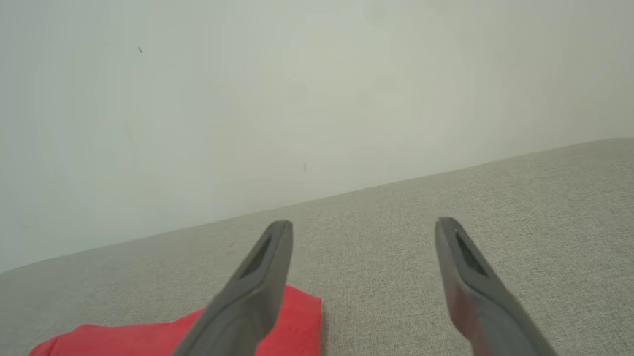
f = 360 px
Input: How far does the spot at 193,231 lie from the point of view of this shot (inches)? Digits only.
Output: 19
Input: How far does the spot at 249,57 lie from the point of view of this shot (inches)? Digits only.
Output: 24
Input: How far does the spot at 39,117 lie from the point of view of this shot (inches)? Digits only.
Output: 27
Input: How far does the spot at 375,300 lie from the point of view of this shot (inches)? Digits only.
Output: 10
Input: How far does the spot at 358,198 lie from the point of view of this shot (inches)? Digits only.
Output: 17
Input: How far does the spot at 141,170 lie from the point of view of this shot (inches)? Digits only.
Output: 27
